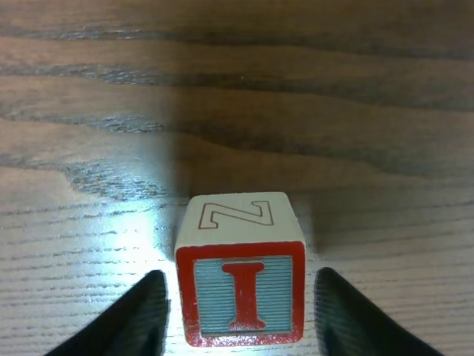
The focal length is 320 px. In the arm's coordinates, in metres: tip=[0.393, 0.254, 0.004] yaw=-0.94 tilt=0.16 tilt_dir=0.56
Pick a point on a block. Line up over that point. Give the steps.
Block: at (241, 245)
Where the gripper would land: (236, 294)
Error right in the picture ~ 0.002 m
Error up in the picture ~ 0.025 m
Picture right, in the arm's axes = (cos(yaw), sin(yaw)) = (cos(-0.94), sin(-0.94)) = (0.590, -0.808)
Picture up, in the arm's axes = (-sin(yaw), cos(yaw)) = (0.808, 0.590)
Move = error right * picture right + error up * picture up = 0.002 * (0.590, -0.808) + 0.025 * (0.808, 0.590) = (0.021, 0.013) m
New position = tip + move = (0.393, 0.254) + (0.021, 0.013) = (0.414, 0.267) m
Length of the move = sqrt(0.021**2 + 0.013**2) = 0.025 m
Lined up already (within 0.02 m)? 0.025 >= 0.02, so no
